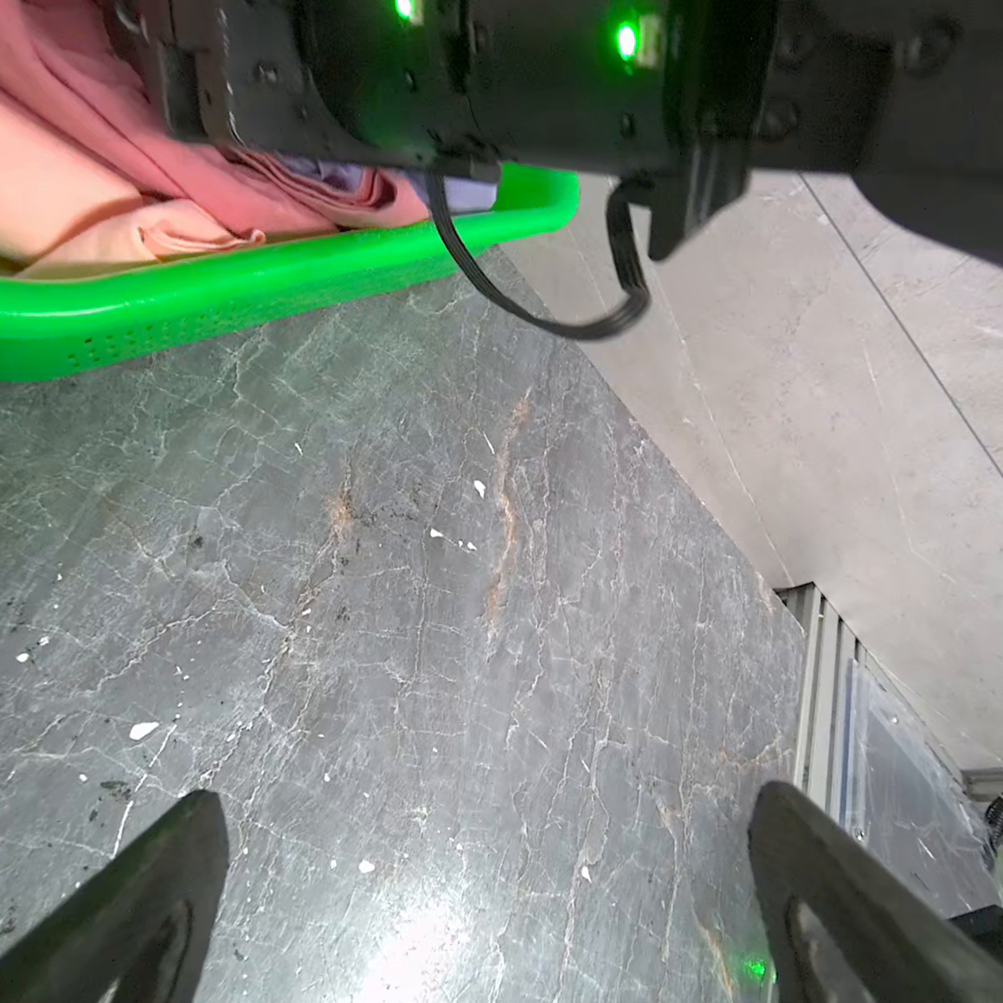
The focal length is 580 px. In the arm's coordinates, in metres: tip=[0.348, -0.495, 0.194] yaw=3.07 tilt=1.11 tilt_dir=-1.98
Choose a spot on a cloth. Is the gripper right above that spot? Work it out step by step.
Cloth: at (34, 48)
Going straight down, the gripper lands at: (225, 856)
Error right in the image ≈ -0.127 m
Error up in the image ≈ 0.203 m
Image right, in the arm's axes = (cos(yaw), sin(yaw)) = (cos(3.07), sin(3.07)) = (-0.997, 0.072)
Image up, in the arm's axes = (-sin(yaw), cos(yaw)) = (-0.072, -0.997)
Move = error right × image right + error up × image up = -0.127 × (-0.997, 0.072) + 0.203 × (-0.072, -0.997) = (0.112, -0.212) m
Target = tip + move = (0.348, -0.495) + (0.112, -0.212) = (0.460, -0.707) m
Length of the move = √(0.112² + (-0.212)²) = 0.240 m
Lined up (within 0.02 m)? 0.240 ≥ 0.02, so no
